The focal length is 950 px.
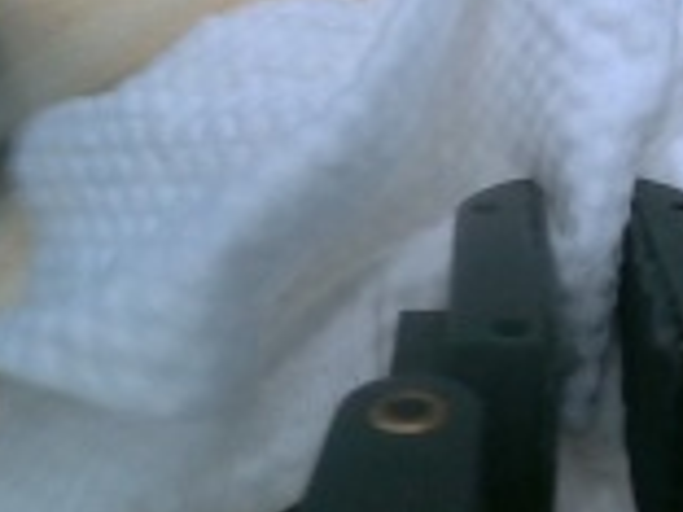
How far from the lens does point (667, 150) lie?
9.3 centimetres

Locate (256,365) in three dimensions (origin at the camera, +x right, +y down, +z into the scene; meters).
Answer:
(-0.008, 0.011, 0.095)

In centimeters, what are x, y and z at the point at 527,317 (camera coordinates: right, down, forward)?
(1.4, 0.5, 7.0)

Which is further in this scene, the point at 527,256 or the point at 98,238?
the point at 98,238

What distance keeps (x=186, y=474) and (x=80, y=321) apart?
0.02 m

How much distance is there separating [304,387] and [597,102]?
1.58 inches

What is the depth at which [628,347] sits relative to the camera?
0.08 meters

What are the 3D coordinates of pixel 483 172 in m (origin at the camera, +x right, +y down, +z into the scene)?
(0.015, -0.009, 0.097)

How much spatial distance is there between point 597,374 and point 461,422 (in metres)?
0.03

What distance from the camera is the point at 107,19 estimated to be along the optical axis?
0.479ft

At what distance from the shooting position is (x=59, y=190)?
10.6 cm

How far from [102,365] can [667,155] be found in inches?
2.30

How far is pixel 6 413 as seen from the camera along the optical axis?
11.4 centimetres

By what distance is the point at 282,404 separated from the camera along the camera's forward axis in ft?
0.32

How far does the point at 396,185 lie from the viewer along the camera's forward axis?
3.70 inches

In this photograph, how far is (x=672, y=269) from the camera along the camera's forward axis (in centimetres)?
7.4

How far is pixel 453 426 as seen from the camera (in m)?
0.06
